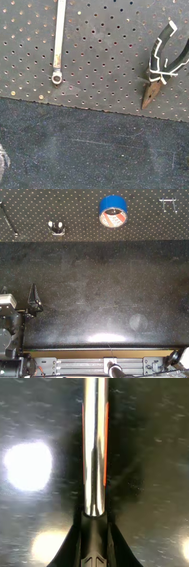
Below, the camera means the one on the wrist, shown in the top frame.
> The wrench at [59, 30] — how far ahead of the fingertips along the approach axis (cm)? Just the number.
23.4
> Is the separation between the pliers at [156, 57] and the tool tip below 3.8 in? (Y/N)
N
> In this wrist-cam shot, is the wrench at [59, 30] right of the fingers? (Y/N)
N
